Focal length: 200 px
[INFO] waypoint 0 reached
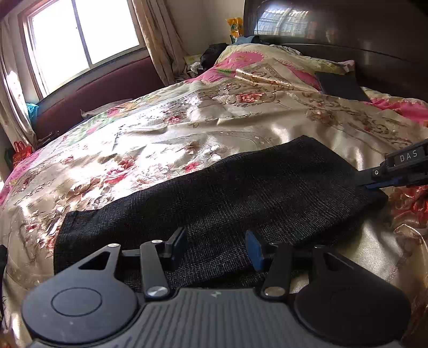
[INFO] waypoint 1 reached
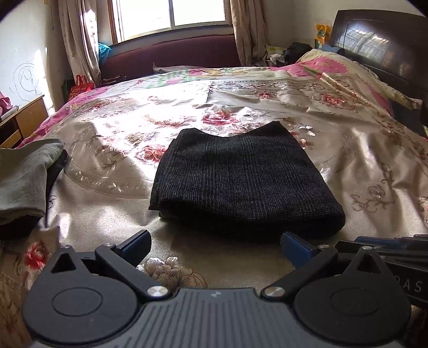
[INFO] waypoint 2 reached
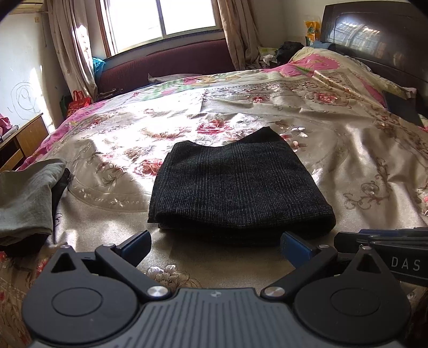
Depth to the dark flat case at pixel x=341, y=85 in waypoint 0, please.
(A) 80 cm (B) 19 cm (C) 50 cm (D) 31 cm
C
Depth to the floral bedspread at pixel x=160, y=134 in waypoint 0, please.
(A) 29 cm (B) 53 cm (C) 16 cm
B
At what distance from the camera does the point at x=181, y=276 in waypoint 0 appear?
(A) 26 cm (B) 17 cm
B
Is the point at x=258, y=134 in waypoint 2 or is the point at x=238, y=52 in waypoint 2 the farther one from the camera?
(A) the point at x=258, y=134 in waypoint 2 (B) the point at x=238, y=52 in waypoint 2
B
